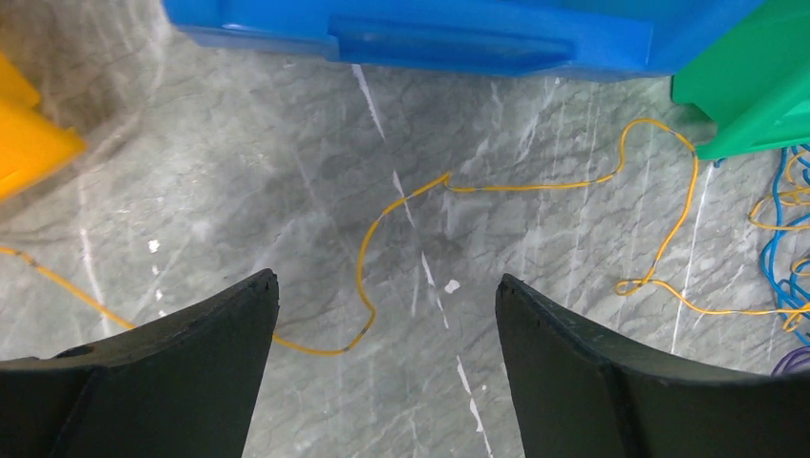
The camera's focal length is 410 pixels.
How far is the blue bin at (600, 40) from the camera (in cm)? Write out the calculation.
Actual size ≈ 15.7 cm
Opposite edges: (195, 40), (714, 40)
Apparent size = 714 - 195 = 519 px
Distance from the camera = focal length · actual size / apparent size = 410 · 15.7 / 519 = 12.4 cm
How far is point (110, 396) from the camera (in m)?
0.064
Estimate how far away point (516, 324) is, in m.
0.122
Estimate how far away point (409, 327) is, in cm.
19.6
